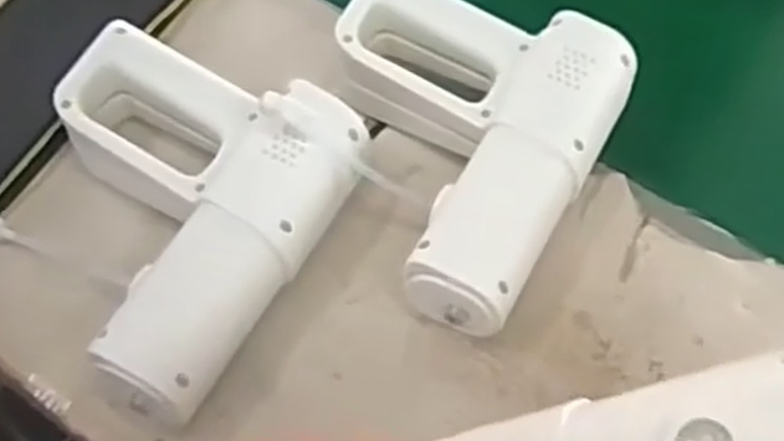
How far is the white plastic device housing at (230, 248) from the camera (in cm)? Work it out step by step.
Edge pixels: (333, 94), (123, 399)
Physical size ≈ 21.8 cm
Apparent size = √((333 - 123)² + (399 - 94)²) = 370 px
Focal length ≈ 930 px
Depth = focal length × physical size / apparent size = 930 × 21.8 / 370 = 54.8 cm
